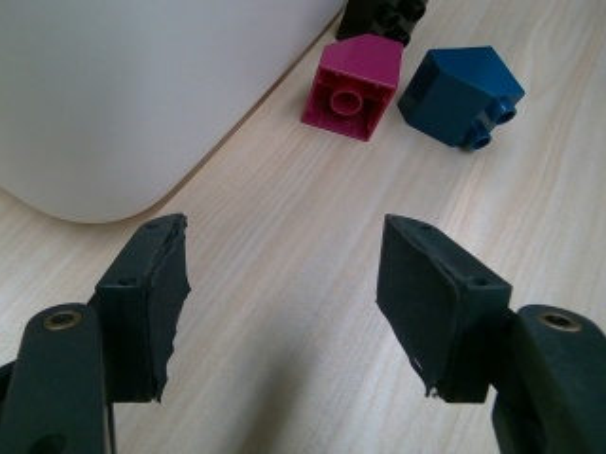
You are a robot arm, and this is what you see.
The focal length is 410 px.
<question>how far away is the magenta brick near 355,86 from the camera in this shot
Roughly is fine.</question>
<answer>6 inches</answer>
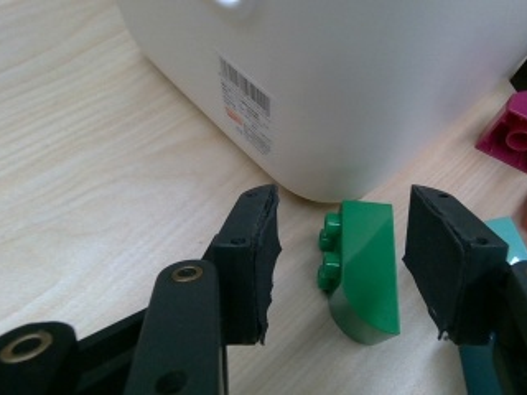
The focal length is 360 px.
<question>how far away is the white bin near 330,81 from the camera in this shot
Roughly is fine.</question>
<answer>4 inches</answer>
